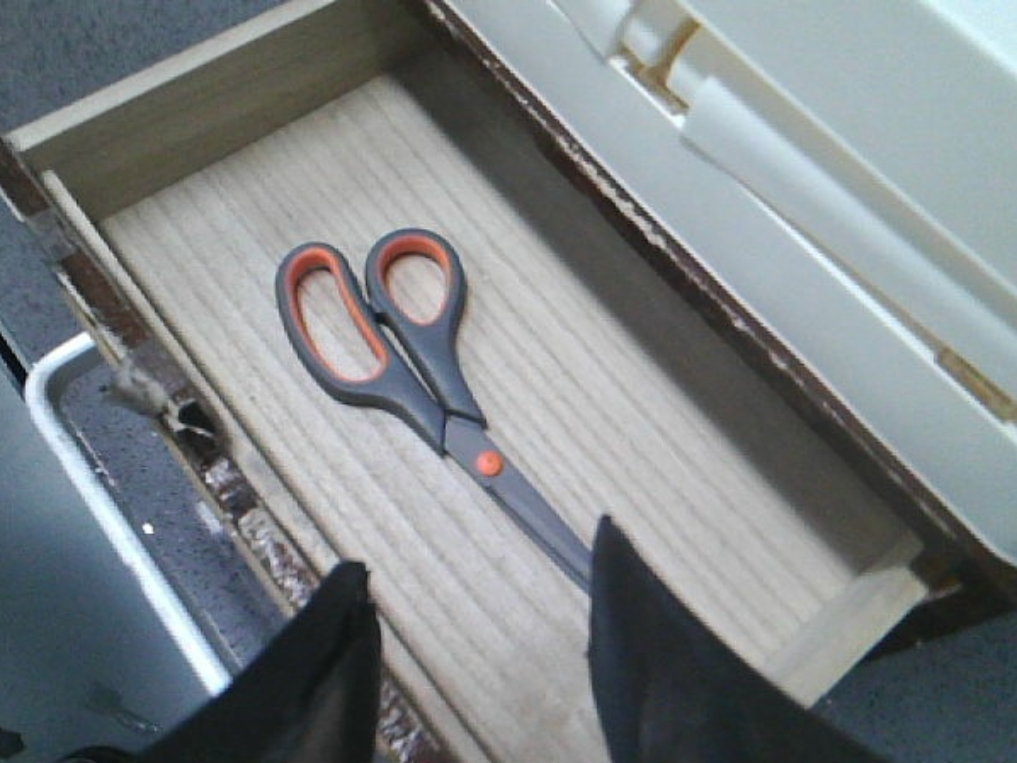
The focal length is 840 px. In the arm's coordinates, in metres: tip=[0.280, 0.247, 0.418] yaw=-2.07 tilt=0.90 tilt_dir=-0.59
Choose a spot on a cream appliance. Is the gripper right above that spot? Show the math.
Cream appliance: at (817, 204)
Going straight down, the gripper lands at: (444, 745)
Error right in the image ≈ 0.094 m
Error up in the image ≈ 0.124 m
Image right, in the arm's axes = (cos(yaw), sin(yaw)) = (cos(-2.07), sin(-2.07)) = (-0.479, -0.878)
Image up, in the arm's axes = (-sin(yaw), cos(yaw)) = (0.878, -0.479)
Move = error right × image right + error up × image up = 0.094 × (-0.479, -0.878) + 0.124 × (0.878, -0.479) = (0.064, -0.142) m
New position = tip + move = (0.280, 0.247) + (0.064, -0.142) = (0.344, 0.105) m
Length of the move = √(0.064² + (-0.142)²) = 0.156 m
Lined up (within 0.02 m)? 0.156 ≥ 0.02, so no
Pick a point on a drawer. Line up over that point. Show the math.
Drawer: at (208, 101)
Going straight down, the gripper lands at: (444, 745)
Error right in the image ≈ -0.097 m
Error up in the image ≈ 0.243 m
Image right, in the arm's axes = (cos(yaw), sin(yaw)) = (cos(-2.07), sin(-2.07)) = (-0.479, -0.878)
Image up, in the arm's axes = (-sin(yaw), cos(yaw)) = (0.878, -0.479)
Move = error right × image right + error up × image up = -0.097 × (-0.479, -0.878) + 0.243 × (0.878, -0.479) = (0.260, -0.031) m
New position = tip + move = (0.280, 0.247) + (0.260, -0.031) = (0.540, 0.216) m
Length of the move = √(0.260² + (-0.031)²) = 0.262 m
Lined up before the move (within 0.02 m)? 0.262 ≥ 0.02, so no
